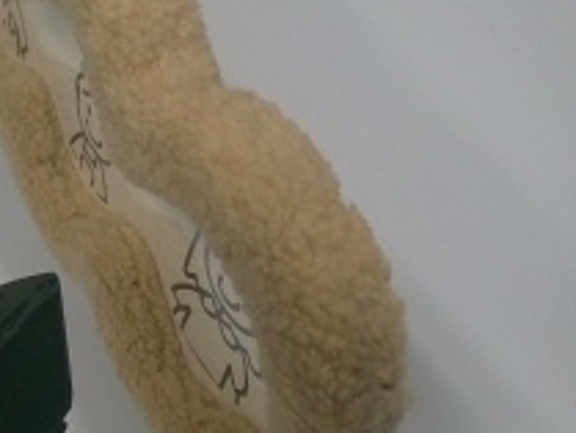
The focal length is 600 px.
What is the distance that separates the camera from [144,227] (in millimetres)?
207

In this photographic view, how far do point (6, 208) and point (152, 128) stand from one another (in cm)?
14.1

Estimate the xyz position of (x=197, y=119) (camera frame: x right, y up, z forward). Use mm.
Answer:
(-21, 22, 138)

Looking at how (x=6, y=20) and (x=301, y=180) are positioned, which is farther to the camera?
(x=6, y=20)

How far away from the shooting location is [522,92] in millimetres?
336

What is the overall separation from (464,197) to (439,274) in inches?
1.81

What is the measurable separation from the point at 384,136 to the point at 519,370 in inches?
5.03

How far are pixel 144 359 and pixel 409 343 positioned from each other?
112 mm

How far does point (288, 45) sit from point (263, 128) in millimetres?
200

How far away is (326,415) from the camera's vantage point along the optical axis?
125mm

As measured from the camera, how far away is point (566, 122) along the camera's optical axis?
0.33 meters

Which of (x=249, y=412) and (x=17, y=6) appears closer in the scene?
(x=249, y=412)

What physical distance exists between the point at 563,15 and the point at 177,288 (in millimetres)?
305

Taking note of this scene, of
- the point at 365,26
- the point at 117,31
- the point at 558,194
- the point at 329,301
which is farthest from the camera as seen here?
the point at 365,26

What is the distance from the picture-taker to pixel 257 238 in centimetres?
12.4

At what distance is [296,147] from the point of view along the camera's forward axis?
135mm

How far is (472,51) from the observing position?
34.6 centimetres

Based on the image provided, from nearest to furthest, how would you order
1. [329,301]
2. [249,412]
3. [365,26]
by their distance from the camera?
[329,301] → [249,412] → [365,26]

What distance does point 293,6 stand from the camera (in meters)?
0.34

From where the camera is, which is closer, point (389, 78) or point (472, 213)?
point (472, 213)

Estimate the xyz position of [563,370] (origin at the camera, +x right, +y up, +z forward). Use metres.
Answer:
(0.119, -0.067, 0.256)

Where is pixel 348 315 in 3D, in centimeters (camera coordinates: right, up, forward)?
(1.2, -2.0, 12.2)

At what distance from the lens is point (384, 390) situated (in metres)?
0.13
